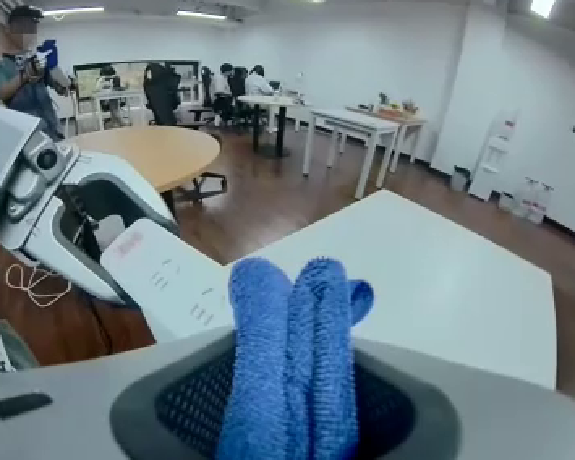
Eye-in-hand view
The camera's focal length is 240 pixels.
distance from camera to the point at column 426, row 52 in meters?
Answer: 2.65
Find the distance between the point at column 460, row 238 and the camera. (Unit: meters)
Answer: 0.60
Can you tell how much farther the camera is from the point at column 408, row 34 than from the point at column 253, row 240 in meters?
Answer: 0.95
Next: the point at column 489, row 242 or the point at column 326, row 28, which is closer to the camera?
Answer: point at column 489, row 242
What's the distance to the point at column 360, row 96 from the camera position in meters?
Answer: 3.61
